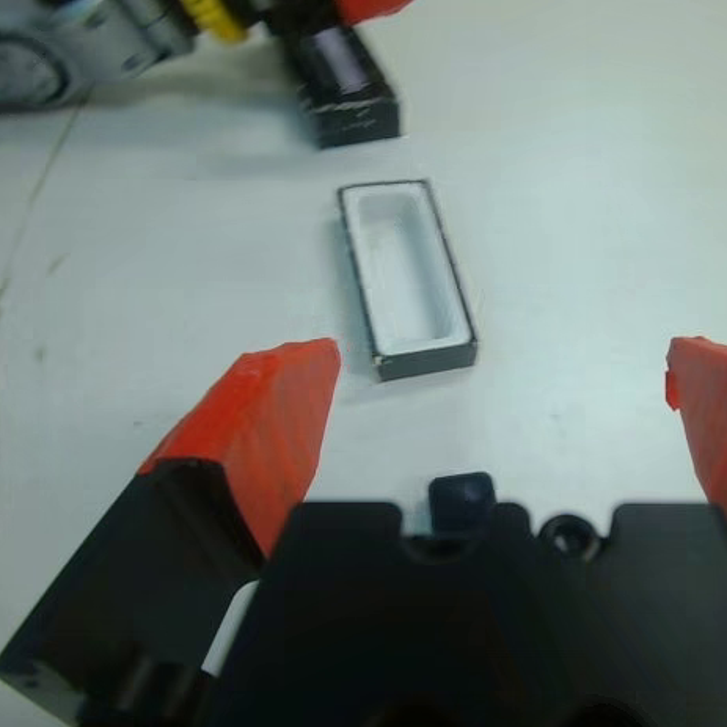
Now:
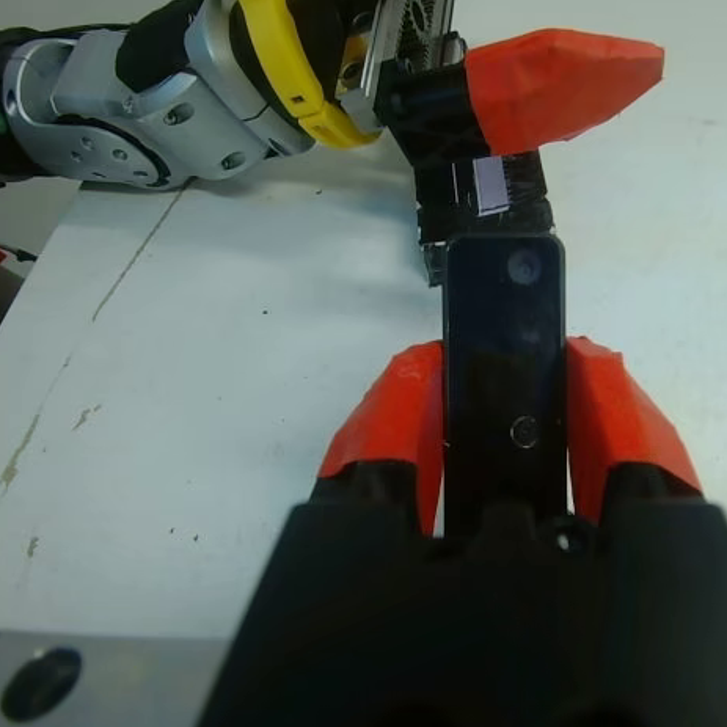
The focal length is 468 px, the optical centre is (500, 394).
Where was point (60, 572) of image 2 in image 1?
[75, 370]
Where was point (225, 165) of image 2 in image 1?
[125, 66]
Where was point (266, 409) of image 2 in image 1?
[212, 241]
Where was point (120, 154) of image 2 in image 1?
[31, 66]
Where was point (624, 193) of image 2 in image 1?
[438, 84]
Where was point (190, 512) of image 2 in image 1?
[176, 312]
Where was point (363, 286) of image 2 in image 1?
[261, 155]
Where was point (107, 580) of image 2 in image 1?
[121, 365]
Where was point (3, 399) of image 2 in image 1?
out of view
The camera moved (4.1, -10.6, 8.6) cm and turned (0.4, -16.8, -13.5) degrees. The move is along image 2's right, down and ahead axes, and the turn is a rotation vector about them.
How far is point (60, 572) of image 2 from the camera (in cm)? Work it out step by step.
Match in image 1: (75, 370)
Lens distortion: too large to triangulate
Estimated depth ≈ 16.0 cm
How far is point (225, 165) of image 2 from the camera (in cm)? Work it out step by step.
Match in image 1: (125, 66)
Lens distortion: too large to triangulate
Estimated depth ≈ 20.3 cm
